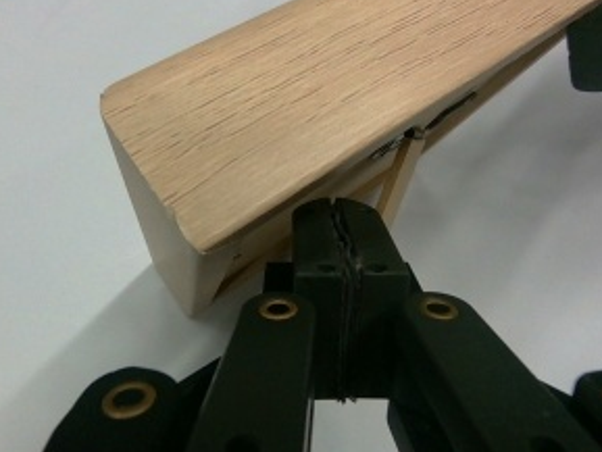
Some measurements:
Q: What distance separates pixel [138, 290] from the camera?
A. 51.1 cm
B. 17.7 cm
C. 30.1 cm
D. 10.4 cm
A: B
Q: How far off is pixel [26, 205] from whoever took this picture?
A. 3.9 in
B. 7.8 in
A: B
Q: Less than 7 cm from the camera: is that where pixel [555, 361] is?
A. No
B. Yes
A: A
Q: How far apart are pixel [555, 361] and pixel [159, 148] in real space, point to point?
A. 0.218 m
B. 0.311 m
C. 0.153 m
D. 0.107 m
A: C
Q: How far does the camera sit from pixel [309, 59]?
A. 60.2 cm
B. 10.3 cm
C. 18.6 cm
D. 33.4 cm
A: B
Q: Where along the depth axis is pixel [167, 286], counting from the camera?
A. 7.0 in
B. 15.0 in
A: A
